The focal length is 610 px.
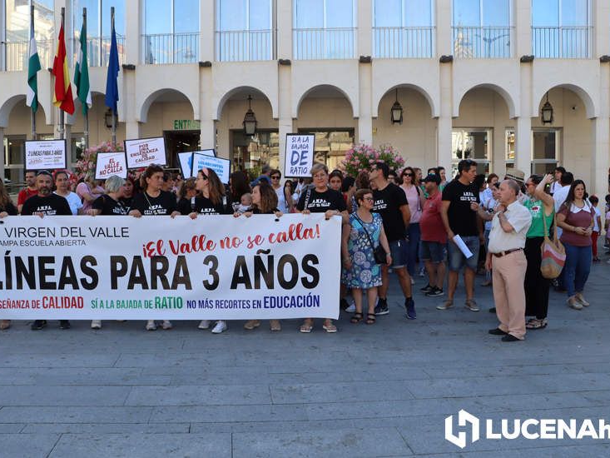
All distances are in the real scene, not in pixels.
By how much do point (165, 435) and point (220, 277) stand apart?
307cm

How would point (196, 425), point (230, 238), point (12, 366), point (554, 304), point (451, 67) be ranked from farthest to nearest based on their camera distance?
point (451, 67) → point (554, 304) → point (230, 238) → point (12, 366) → point (196, 425)

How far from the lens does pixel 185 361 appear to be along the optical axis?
5.97 meters

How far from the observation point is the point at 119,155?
34.5ft

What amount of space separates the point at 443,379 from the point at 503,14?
17.5m

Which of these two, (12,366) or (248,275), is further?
(248,275)

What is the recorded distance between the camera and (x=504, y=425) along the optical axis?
4391 millimetres

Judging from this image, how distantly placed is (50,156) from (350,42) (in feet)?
38.6

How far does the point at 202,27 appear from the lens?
63.3 feet

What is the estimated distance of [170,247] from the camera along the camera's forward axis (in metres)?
7.16

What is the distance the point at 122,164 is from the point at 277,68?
961 centimetres

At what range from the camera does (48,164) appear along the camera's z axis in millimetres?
10675

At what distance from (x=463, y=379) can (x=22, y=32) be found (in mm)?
20455

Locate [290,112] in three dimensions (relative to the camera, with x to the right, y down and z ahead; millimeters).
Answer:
(-480, -3704, 19307)

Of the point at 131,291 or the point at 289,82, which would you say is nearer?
the point at 131,291

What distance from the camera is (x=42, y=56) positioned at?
67.1ft

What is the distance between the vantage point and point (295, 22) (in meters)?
19.6

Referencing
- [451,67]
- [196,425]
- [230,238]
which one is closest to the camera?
[196,425]

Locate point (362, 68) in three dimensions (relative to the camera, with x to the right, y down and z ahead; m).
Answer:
(1.81, -5.05, 19.13)

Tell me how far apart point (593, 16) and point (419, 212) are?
13.6 metres

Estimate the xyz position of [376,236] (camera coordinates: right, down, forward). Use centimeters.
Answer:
(87, 10, 736)

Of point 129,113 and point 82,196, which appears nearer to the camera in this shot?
point 82,196

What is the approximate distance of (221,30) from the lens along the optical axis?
64.8 feet
